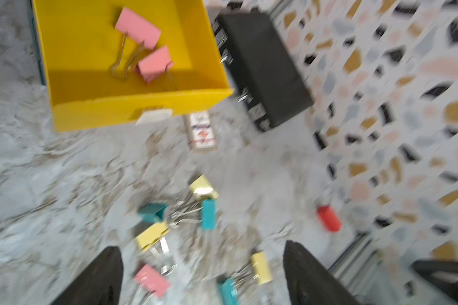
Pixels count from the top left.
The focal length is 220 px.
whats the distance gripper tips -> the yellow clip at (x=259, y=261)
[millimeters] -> ~410mm
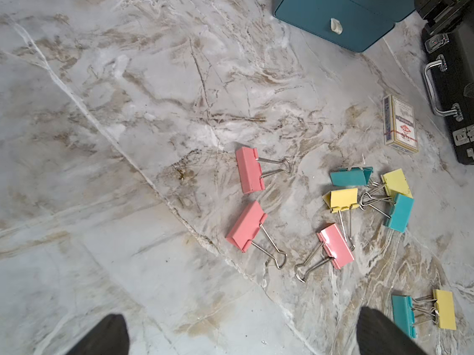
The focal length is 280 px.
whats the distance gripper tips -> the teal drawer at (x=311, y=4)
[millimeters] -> ~430mm
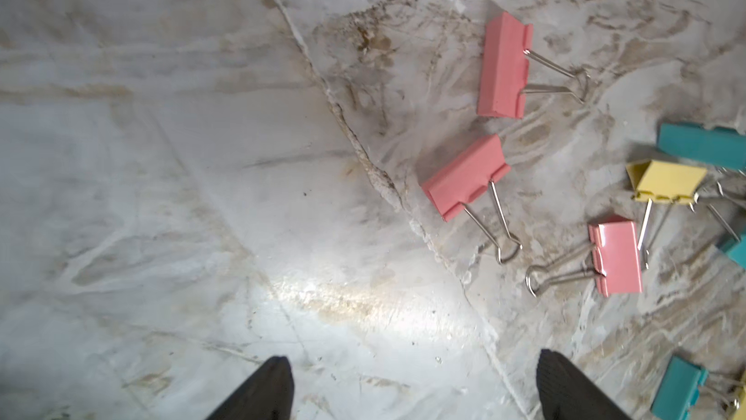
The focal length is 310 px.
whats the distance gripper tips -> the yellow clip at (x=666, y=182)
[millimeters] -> ~220mm
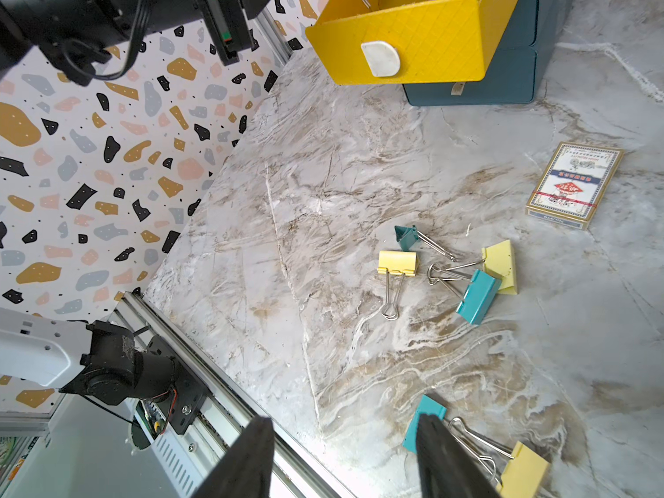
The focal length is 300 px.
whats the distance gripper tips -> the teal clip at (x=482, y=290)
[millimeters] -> ~254mm
